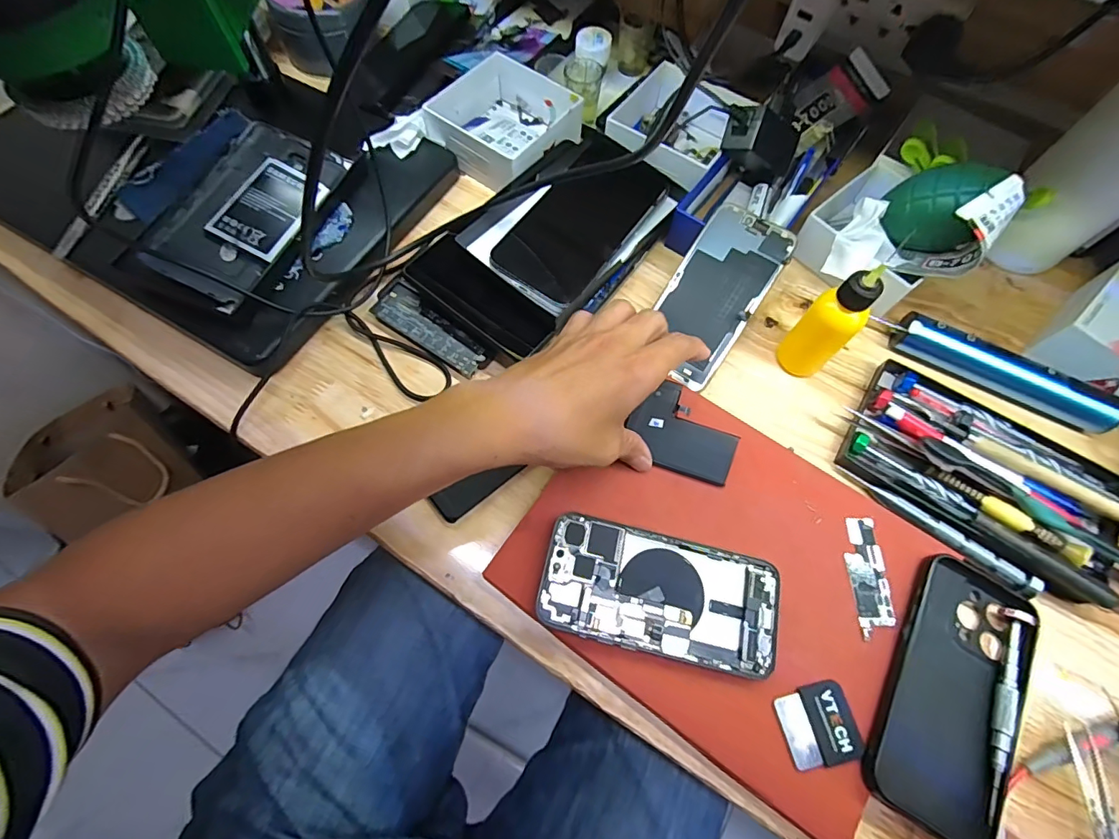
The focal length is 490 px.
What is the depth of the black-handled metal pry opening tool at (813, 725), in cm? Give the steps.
Opposite edges: (805, 685), (834, 767)
Physical size across the view ≈ 5.0 cm
Size in pixels = √((834 - 805)² + (767 - 685)²) = 87 px
Distance = focal length × physical size / size in pixels = 490 × 5.0 / 87 = 28.2 cm
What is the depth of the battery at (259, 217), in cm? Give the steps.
Opposite edges: (297, 170), (233, 246)
Physical size across the view ≈ 7.5 cm
Size in pixels = √((297 - 233)² + (246 - 170)²) = 99 px
Distance = focal length × physical size / size in pixels = 490 × 7.5 / 99 = 37.1 cm
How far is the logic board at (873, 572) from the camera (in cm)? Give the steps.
Opposite edges: (846, 518), (872, 636)
Physical size across the view ≈ 7.8 cm
Size in pixels = √((872 - 846)² + (636 - 518)²) = 121 px
Distance = focal length × physical size / size in pixels = 490 × 7.8 / 121 = 31.6 cm
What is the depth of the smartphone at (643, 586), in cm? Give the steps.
Opposite edges: (544, 567), (776, 624)
Physical size across the view ≈ 14.8 cm
Size in pixels = √((776 - 544)² + (624 - 567)²) = 239 px
Distance = focal length × physical size / size in pixels = 490 × 14.8 / 239 = 30.3 cm
